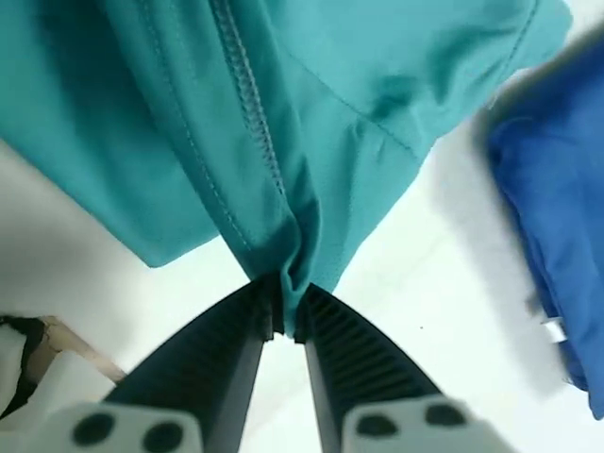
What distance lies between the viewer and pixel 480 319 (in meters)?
0.220

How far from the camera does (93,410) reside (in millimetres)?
74

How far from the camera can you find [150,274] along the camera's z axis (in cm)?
17.3

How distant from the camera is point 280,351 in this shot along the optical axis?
0.645ft

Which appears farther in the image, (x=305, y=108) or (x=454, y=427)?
(x=305, y=108)

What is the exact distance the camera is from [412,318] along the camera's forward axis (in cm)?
21.0

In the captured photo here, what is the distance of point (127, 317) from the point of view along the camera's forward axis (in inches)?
6.89

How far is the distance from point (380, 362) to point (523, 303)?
0.530ft

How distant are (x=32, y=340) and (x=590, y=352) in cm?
24.9

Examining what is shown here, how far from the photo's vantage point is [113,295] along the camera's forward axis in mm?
172

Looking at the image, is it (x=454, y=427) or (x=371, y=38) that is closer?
(x=454, y=427)

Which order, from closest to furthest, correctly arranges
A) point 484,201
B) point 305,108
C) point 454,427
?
point 454,427 → point 305,108 → point 484,201

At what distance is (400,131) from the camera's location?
0.570 feet

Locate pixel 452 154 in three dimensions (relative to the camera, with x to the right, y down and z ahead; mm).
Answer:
(65, -33, 195)

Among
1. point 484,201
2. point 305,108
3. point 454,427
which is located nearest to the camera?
point 454,427

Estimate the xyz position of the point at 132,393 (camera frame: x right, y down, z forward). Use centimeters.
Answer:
(-3.5, 3.2, 8.3)

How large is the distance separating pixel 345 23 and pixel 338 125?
39mm

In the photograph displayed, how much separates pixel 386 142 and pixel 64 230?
13.0 cm

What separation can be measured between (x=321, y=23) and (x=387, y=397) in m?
0.136

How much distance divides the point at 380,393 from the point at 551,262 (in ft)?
0.456

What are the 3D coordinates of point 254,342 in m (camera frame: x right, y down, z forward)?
(-0.015, 0.030, 0.110)

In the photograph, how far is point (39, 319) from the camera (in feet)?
0.547
